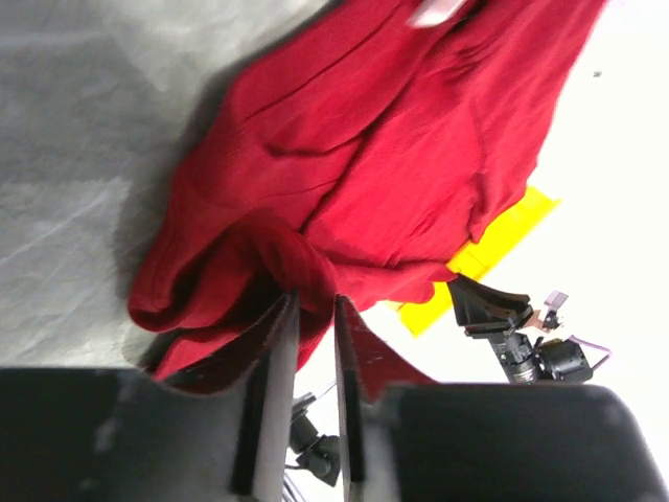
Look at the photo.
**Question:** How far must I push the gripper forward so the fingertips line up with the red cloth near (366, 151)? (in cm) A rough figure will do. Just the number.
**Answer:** 5

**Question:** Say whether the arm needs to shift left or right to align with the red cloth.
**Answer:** right

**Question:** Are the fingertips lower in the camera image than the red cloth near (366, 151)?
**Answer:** yes

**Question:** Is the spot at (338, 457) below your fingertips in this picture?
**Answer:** yes

